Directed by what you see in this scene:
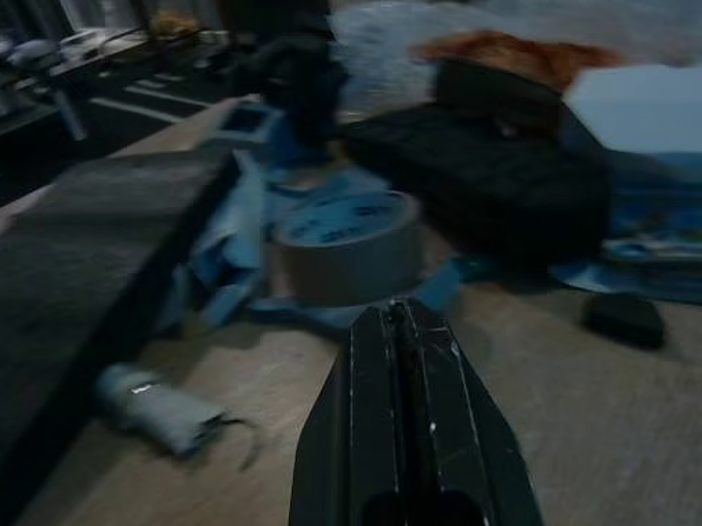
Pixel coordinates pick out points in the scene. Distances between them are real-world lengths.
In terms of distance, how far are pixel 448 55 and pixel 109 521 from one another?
0.322m

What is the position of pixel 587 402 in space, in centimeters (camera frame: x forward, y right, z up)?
(23.0, 9.6, -5.6)

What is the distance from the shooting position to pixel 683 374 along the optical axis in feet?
0.764

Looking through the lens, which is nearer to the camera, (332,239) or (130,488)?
(130,488)

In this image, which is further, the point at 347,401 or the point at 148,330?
the point at 148,330

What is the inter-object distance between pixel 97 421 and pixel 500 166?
0.788 ft

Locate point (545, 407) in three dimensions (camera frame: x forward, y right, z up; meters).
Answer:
(0.231, 0.079, -0.059)

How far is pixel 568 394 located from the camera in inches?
9.24

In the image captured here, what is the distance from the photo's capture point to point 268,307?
30.7 cm

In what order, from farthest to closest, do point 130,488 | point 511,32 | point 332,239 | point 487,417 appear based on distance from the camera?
point 511,32 > point 332,239 > point 130,488 > point 487,417

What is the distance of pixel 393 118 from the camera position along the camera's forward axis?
39.0 centimetres

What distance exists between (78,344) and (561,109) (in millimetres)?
282

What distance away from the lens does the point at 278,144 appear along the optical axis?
16.94 inches

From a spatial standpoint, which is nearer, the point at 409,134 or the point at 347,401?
the point at 347,401

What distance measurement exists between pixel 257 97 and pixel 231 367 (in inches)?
9.42

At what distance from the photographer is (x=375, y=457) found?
0.068 metres

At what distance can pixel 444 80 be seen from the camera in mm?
376

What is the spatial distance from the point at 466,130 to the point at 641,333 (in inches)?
6.73

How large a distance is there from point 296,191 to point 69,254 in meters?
0.153

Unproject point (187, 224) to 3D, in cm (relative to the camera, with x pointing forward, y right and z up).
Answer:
(31.6, -9.1, 2.2)

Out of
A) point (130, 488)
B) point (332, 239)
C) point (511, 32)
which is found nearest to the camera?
point (130, 488)

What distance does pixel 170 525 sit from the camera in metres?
0.217

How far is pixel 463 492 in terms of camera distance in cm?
6.4
